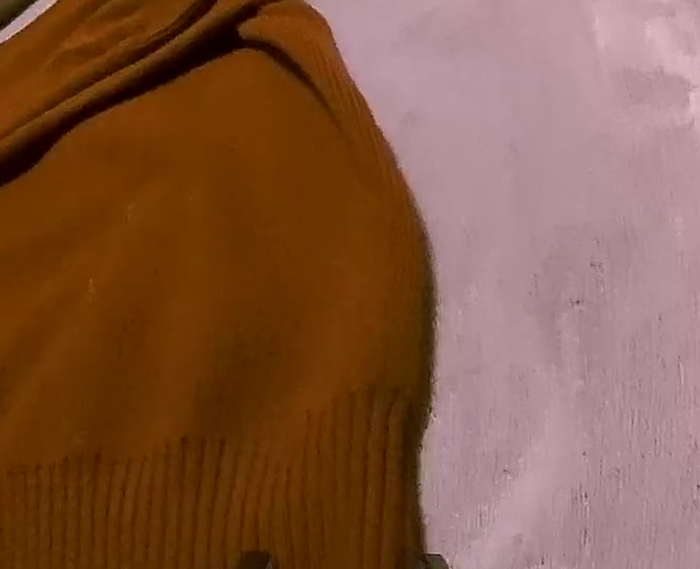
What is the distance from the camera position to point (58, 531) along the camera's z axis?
0.186 m

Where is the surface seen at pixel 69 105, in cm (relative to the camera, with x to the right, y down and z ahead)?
(-12.7, -8.5, 33.8)

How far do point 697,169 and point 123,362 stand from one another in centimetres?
15.8

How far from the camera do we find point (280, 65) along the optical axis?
281 mm

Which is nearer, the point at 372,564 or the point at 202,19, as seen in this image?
the point at 372,564

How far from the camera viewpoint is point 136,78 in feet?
1.092

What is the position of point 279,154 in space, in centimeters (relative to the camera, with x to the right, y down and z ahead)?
(-2.2, -4.1, 24.1)

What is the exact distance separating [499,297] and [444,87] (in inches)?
3.33

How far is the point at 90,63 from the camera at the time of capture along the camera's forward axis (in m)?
0.359

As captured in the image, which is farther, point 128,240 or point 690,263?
point 128,240

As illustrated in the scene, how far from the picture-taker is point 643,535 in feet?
0.424

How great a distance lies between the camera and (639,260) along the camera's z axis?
161 millimetres

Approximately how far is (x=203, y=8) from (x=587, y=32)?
0.642 feet

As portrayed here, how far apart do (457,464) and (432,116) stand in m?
0.109

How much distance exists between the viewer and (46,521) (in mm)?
189

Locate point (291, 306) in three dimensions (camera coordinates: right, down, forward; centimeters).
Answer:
(-1.5, 0.5, 19.7)

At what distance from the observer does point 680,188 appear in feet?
0.549

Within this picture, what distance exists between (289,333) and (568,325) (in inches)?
2.68

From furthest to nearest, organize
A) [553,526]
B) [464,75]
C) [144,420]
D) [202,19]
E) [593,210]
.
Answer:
[202,19]
[464,75]
[144,420]
[593,210]
[553,526]

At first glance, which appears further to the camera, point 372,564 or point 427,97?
point 427,97

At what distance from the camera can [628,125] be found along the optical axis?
0.186 metres

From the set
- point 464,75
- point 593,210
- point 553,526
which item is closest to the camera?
point 553,526

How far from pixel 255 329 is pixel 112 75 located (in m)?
0.198
